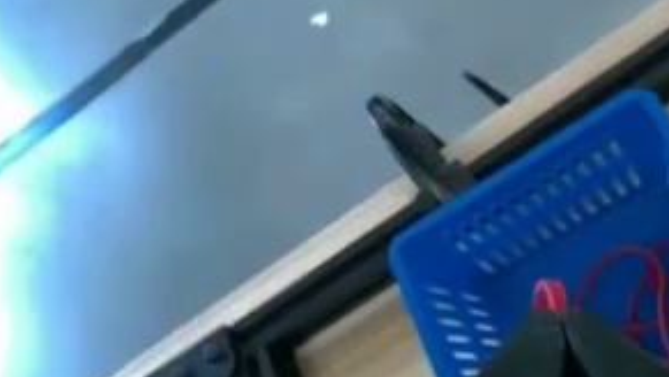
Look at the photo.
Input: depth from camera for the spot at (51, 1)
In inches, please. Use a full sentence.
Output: The camera sees the spot at (51, 1) at a depth of 89.7 in.
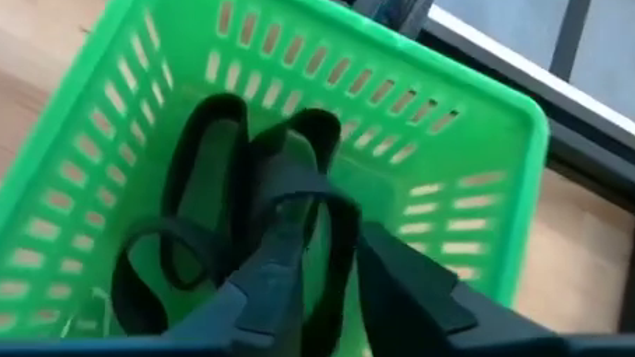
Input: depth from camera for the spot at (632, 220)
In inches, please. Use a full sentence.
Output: The camera sees the spot at (632, 220) at a depth of 7.9 in.
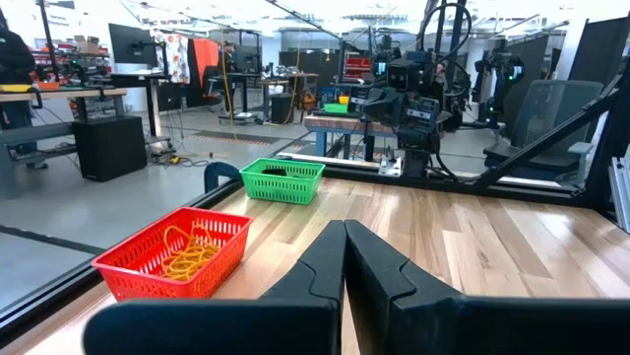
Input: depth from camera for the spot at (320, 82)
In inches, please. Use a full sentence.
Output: The camera sees the spot at (320, 82) at a depth of 195.1 in.
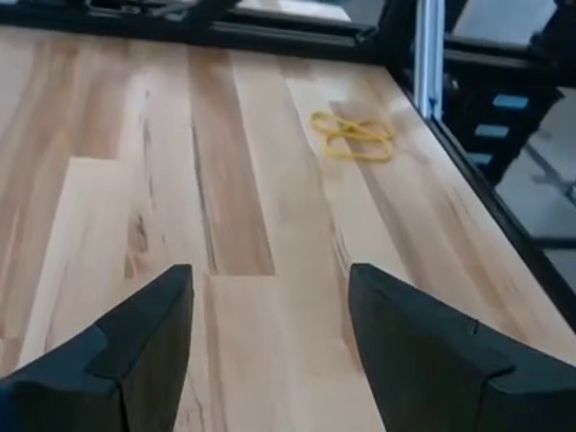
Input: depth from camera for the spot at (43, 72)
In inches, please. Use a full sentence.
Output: The camera sees the spot at (43, 72) at a depth of 14.9 in.
